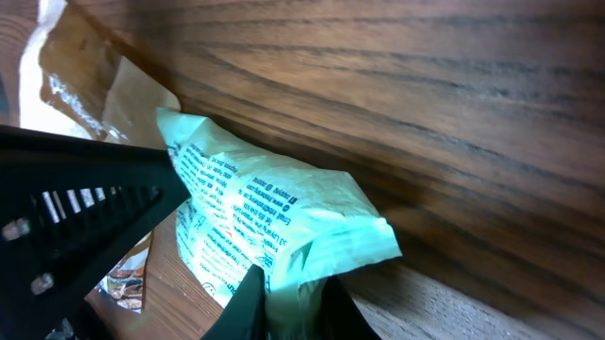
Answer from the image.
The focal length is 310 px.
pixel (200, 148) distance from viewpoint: 11.8cm.
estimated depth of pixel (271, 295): 7.7cm.
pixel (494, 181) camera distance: 7.4cm.
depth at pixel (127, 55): 16.8cm.
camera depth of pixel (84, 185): 10.5cm.
